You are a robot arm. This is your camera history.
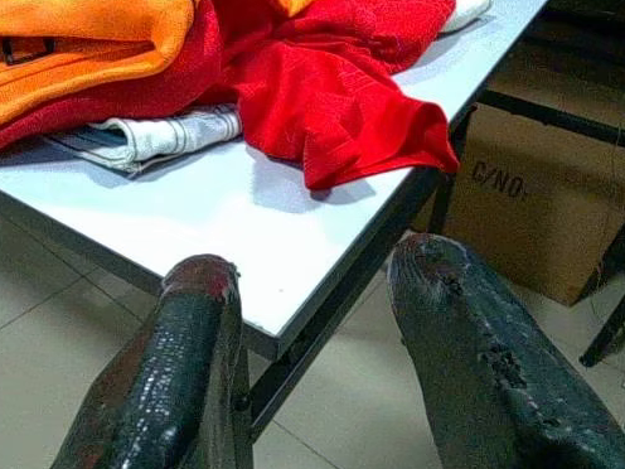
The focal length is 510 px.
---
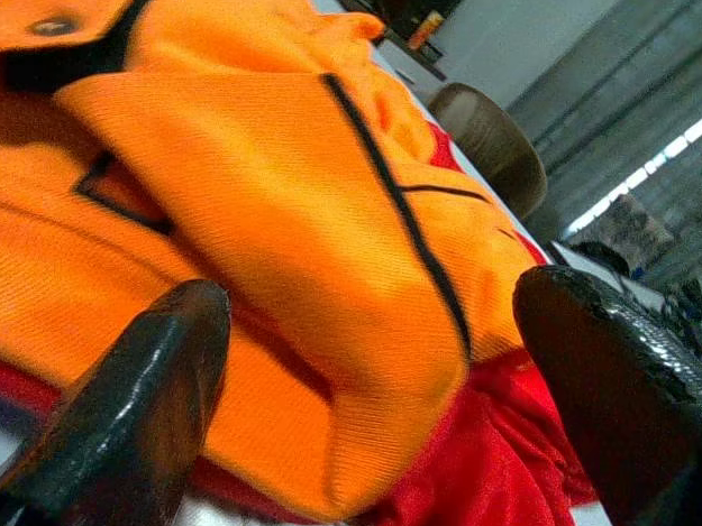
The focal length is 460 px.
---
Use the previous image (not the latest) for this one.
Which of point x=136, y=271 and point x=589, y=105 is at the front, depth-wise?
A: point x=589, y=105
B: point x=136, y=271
B
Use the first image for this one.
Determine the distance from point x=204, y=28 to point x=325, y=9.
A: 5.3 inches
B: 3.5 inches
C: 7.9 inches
A
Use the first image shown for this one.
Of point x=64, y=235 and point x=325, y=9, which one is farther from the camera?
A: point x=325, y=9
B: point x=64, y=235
A
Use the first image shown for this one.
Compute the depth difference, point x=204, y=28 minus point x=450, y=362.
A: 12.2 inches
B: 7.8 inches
B
